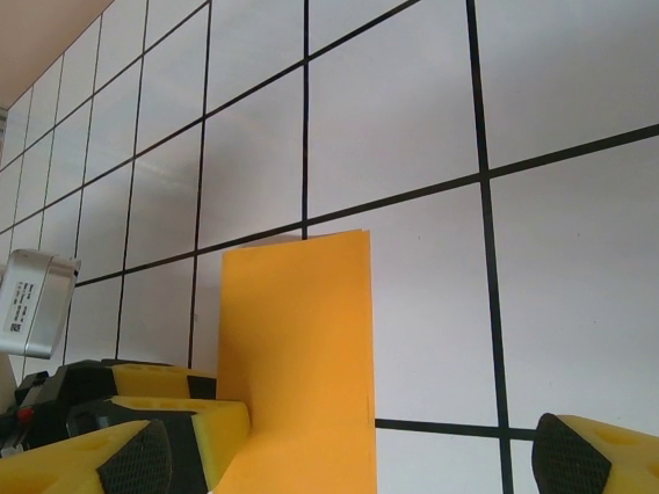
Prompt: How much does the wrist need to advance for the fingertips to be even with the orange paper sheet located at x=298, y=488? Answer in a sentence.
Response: I'd say 84mm.

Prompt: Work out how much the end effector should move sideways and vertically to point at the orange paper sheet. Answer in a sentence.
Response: Move 23mm left and 120mm down to align with the orange paper sheet.

